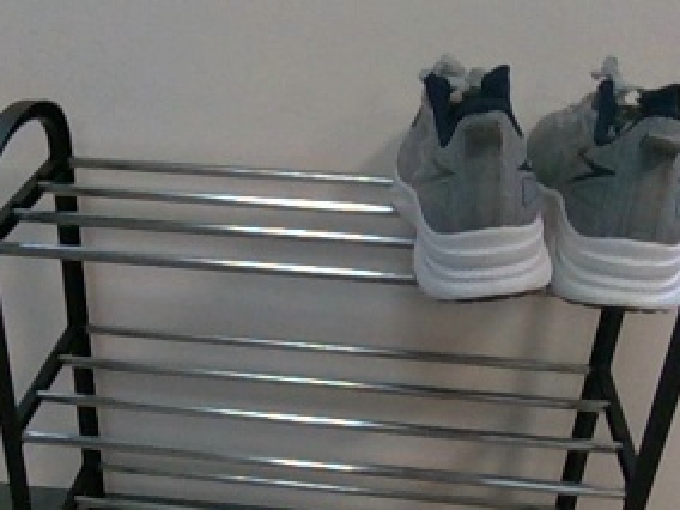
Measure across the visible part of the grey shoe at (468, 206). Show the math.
Actual size ~ 13.9 cm
Endpoints: (434, 69), (491, 296)
Apparent size = sqrt((491 - 434)**2 + (296 - 69)**2) = 234 px
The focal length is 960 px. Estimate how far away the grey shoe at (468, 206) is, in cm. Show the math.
Depth = focal length * actual size / apparent size = 960 * 13.9 / 234 = 57.0 cm
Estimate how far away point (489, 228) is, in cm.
56.5
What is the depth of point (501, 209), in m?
0.560
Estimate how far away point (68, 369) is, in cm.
92.3
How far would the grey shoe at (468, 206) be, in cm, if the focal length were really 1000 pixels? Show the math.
Depth = focal length * actual size / apparent size = 1000 * 13.9 / 234 = 59.4 cm
